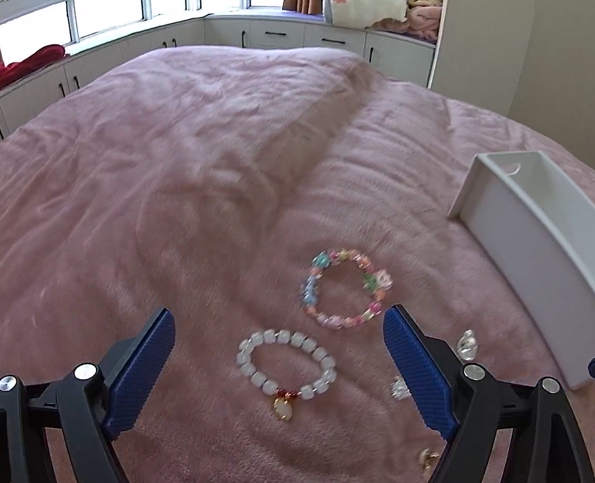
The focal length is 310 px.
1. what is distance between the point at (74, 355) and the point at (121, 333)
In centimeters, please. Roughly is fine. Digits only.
4
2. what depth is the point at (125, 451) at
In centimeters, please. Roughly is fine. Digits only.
14
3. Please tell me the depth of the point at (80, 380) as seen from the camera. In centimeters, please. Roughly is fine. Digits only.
6
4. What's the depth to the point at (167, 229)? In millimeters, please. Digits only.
253
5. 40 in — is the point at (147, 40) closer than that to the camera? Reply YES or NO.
NO
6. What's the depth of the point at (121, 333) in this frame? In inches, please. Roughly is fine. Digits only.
7
